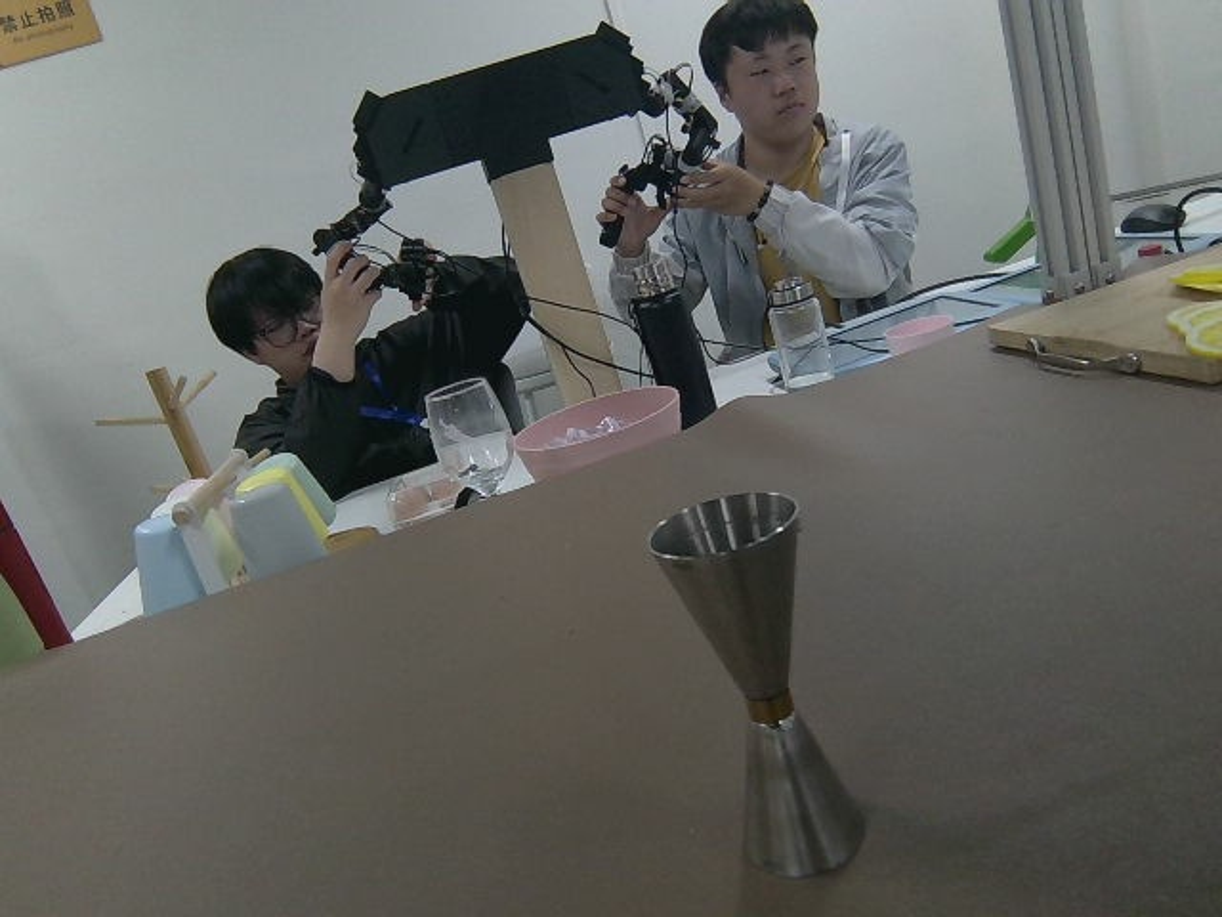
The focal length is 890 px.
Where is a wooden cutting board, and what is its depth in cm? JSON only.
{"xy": [1114, 319], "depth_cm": 68.3}
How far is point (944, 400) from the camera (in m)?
0.680
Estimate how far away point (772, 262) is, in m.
1.678
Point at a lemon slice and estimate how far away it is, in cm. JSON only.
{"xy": [1180, 319], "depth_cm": 61.7}
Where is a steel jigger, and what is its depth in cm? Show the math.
Pixel: (804, 807)
Edge pixels: (717, 500), (798, 875)
Span in the image = √((798 − 717)² + (875 − 500)²) = 384 px
True span ≈ 12.3 cm
Depth = focal length × true span / span in the image = 890 × 12.3 / 384 = 28.5 cm
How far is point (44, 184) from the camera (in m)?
2.328
